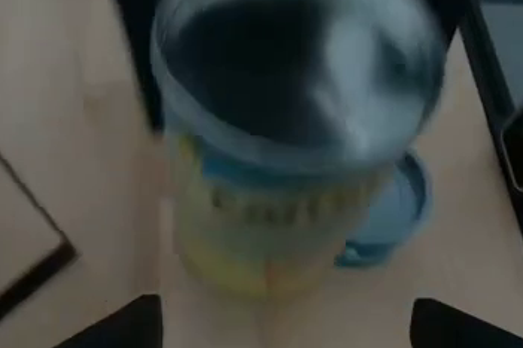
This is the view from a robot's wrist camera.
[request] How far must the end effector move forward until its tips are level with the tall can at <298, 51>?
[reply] 3.0 cm.
